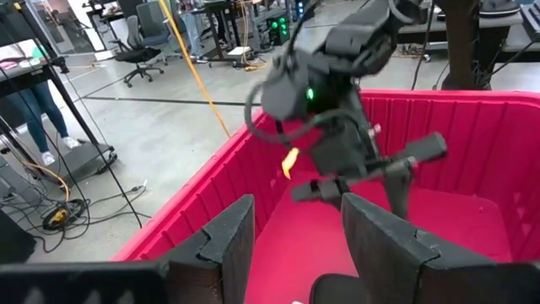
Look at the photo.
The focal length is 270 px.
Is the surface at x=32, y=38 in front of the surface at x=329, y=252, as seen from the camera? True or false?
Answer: False.
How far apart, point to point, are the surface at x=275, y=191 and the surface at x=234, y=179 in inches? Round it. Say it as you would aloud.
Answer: Six inches.
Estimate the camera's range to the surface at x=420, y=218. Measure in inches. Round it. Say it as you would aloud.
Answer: Nineteen inches.
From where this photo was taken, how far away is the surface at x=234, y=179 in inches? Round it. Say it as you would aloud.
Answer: Seventeen inches.
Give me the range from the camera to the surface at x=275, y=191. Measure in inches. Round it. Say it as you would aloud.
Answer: Twenty-two inches.
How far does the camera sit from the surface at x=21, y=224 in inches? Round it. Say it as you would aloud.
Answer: Seventy-nine inches.
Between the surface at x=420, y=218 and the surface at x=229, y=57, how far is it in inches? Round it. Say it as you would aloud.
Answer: One hundred seventy-six inches.
